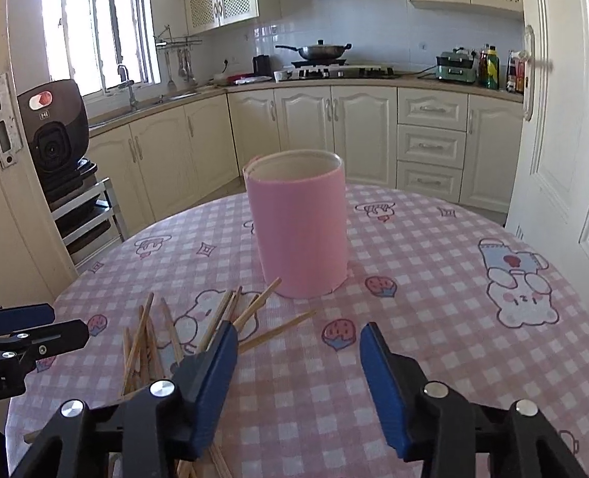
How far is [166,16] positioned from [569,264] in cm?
287.2

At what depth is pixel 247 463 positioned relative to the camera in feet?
0.49

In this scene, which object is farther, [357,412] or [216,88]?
[216,88]

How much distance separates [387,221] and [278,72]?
78.82 inches

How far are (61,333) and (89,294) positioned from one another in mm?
186

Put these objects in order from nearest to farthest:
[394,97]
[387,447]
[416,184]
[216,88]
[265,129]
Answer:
[387,447], [394,97], [416,184], [265,129], [216,88]

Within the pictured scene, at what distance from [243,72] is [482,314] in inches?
109.05

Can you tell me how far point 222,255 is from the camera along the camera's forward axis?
340 mm

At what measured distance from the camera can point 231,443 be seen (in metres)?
0.16

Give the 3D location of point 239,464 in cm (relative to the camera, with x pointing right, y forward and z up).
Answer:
(-3.2, 14.8, -12.9)

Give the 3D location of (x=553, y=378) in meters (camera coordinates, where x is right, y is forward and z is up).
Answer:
(0.186, 0.155, -0.099)

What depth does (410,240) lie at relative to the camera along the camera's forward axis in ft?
1.07

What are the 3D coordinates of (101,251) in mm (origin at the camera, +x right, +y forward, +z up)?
(-609, 872, -35)

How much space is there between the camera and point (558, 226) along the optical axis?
0.44 metres

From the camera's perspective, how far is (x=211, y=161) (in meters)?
2.09

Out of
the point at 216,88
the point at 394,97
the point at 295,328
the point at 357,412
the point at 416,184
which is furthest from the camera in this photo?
the point at 216,88

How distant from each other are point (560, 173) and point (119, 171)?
5.822 feet

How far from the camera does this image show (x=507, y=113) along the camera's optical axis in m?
1.29

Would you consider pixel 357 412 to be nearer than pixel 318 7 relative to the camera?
Yes

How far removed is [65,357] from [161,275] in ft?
0.45

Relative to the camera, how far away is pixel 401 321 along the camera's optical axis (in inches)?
9.21

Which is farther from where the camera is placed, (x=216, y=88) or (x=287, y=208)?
(x=216, y=88)

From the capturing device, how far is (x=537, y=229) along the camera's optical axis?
1.785ft
